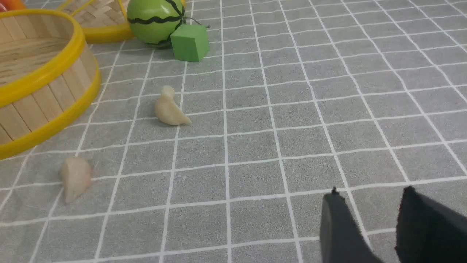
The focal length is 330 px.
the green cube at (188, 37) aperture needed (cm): 4.8
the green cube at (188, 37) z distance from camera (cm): 41.0
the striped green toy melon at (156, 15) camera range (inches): 16.3
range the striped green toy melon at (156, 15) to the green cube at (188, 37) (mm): 50
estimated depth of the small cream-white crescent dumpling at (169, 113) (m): 0.333
